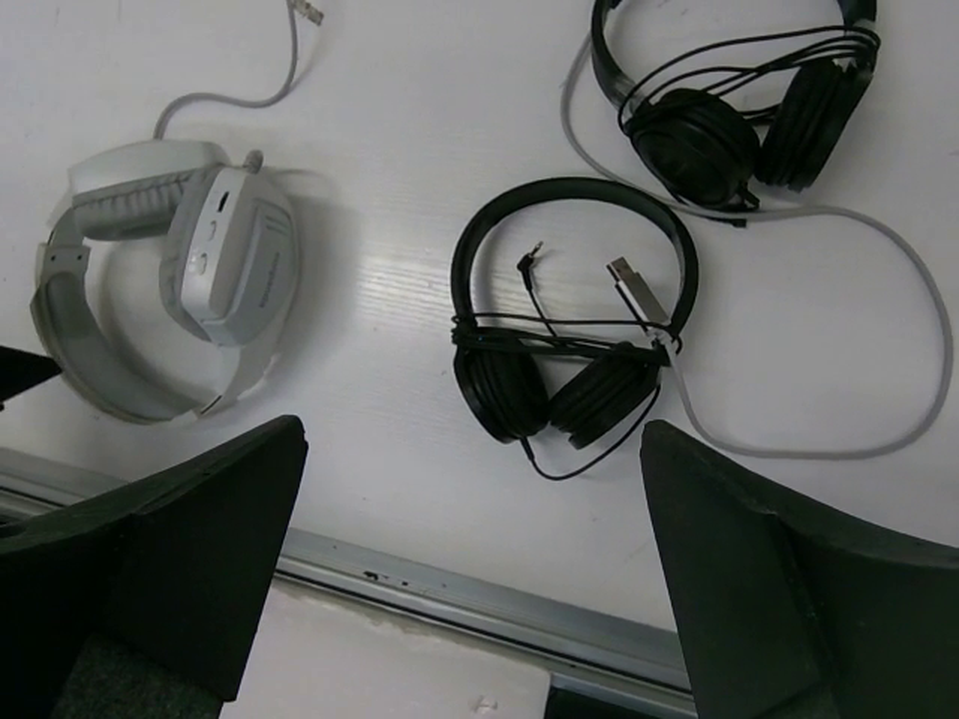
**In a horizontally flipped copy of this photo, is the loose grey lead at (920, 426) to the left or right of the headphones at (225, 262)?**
left

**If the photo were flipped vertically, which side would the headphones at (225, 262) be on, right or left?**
left

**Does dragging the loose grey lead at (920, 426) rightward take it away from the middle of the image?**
yes

